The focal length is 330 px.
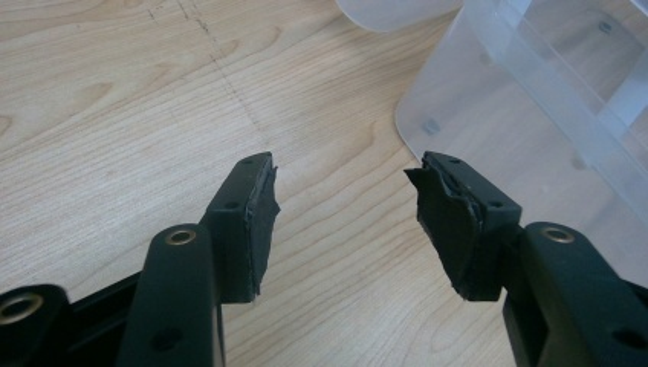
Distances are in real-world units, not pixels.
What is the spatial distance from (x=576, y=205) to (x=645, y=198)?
0.026 m

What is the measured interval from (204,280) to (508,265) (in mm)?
68

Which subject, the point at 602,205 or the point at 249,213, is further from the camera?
the point at 602,205

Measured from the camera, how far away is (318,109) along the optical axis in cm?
21.8

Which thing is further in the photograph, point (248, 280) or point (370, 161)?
point (370, 161)

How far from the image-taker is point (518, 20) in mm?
130

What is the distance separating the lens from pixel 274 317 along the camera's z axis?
0.547 ft

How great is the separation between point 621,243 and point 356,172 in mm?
129

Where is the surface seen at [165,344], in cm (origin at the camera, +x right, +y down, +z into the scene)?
(-2.4, 2.5, 5.0)

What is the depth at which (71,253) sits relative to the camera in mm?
158

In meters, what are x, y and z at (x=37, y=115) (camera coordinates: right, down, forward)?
(-0.155, -0.037, 0.178)

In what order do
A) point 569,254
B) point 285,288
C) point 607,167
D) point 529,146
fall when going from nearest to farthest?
point 569,254 → point 607,167 → point 529,146 → point 285,288

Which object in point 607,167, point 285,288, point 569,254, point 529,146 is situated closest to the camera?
point 569,254

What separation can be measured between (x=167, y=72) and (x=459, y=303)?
0.223m

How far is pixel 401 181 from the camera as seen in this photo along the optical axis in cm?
21.1

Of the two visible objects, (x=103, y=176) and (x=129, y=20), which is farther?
(x=129, y=20)

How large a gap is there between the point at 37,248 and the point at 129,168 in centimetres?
5.4

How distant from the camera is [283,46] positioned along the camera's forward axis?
0.758 ft

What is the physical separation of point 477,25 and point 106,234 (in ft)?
0.652

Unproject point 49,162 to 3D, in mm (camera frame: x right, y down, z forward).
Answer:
(-142, -11, 171)

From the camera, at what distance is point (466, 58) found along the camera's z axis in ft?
0.519

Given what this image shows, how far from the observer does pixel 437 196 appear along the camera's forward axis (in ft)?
0.328

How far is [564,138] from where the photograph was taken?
0.134 m
